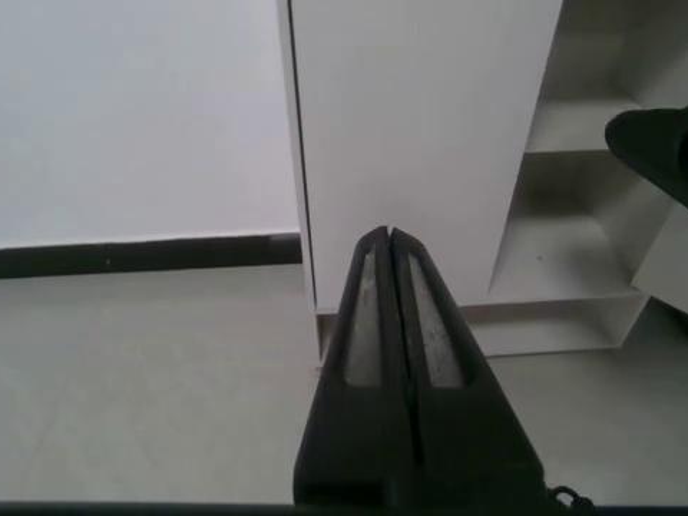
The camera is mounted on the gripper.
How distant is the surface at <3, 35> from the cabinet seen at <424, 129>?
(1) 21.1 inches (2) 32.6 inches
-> (1) 21.1 inches
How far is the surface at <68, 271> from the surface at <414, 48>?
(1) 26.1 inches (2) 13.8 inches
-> (1) 26.1 inches
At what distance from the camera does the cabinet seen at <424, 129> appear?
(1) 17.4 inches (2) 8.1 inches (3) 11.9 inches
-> (1) 17.4 inches
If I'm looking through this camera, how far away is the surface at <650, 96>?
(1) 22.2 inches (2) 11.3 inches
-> (1) 22.2 inches
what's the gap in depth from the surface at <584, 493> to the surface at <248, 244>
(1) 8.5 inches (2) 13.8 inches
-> (1) 8.5 inches
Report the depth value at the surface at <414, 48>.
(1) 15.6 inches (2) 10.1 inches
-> (1) 15.6 inches
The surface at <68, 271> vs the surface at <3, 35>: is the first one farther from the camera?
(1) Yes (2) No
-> (1) Yes
